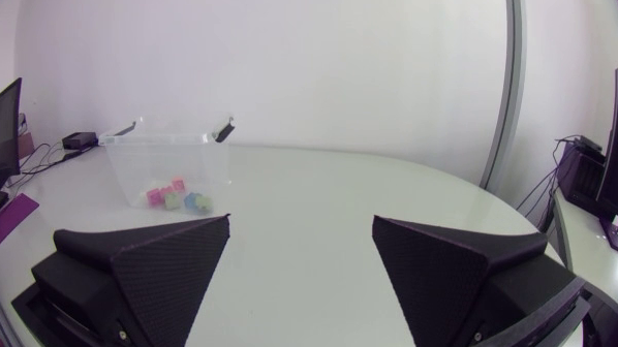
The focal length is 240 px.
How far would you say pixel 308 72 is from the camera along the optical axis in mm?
711

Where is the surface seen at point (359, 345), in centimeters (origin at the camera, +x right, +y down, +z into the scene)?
(6.3, 21.4, 22.9)

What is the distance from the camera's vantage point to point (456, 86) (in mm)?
683

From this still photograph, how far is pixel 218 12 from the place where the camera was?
0.620 meters

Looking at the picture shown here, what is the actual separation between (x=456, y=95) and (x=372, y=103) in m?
0.329

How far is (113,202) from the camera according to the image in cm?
43.5

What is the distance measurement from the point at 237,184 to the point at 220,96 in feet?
1.243

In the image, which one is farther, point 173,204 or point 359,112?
point 359,112

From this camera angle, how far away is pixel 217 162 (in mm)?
444

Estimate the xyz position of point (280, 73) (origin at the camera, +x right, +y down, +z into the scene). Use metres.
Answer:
(-0.092, -0.326, 0.717)

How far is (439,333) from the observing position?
51mm

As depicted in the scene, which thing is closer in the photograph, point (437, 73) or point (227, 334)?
point (227, 334)

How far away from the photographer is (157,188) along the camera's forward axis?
0.416m

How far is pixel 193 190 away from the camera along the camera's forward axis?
422 millimetres

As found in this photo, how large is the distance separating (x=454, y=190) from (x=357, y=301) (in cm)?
47.1

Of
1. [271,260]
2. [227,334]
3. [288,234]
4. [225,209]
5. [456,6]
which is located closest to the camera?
[227,334]

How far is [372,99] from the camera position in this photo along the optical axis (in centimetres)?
73.7

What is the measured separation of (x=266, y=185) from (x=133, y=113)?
763mm

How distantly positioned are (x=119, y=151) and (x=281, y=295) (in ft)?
1.349

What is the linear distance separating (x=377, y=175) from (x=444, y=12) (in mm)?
621

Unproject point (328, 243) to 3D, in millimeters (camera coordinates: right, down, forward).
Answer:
(34, 124, 405)

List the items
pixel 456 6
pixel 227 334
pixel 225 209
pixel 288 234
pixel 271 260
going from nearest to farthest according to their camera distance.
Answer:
1. pixel 227 334
2. pixel 271 260
3. pixel 288 234
4. pixel 225 209
5. pixel 456 6

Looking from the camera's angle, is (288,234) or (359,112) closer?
(288,234)
